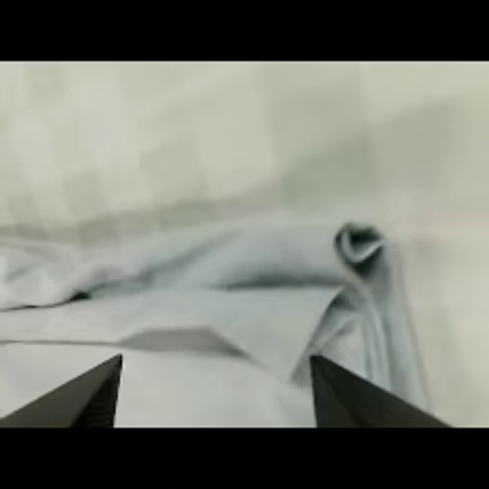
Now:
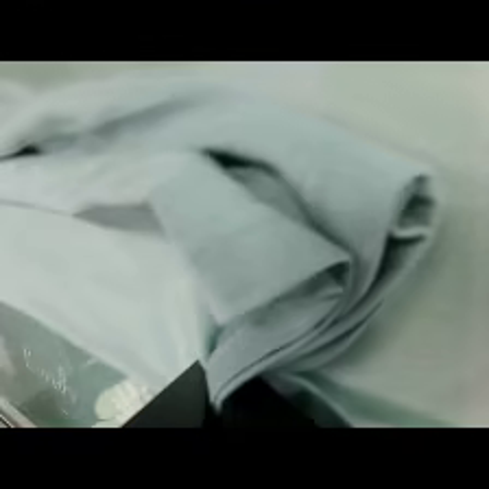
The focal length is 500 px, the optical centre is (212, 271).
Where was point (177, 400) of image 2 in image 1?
on the gripper
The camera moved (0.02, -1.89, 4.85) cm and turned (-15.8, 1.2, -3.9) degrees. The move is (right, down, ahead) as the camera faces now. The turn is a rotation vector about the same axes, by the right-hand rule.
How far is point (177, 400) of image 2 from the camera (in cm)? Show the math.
In image 1: it moves with the camera, so can't triangulate
Depth ≈ 14.7 cm
